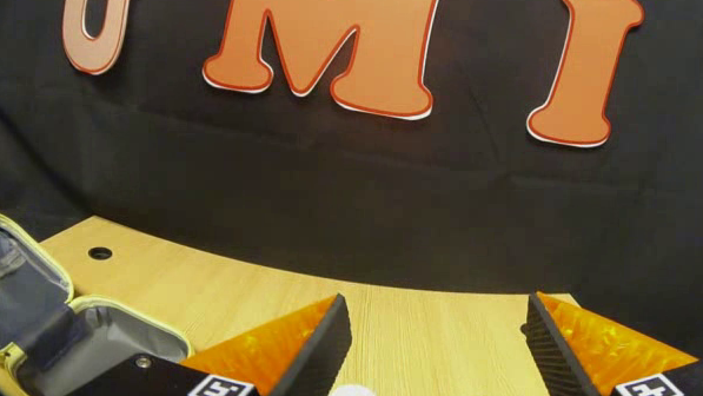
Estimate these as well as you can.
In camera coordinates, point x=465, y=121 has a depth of 50.8 centimetres.
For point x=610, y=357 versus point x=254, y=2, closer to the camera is point x=610, y=357.
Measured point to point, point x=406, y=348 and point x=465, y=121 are 39.9 centimetres apart.
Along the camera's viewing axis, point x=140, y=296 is 54.8 centimetres out.
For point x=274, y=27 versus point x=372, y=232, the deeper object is point x=372, y=232.
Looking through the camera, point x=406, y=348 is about 54.3 centimetres away.
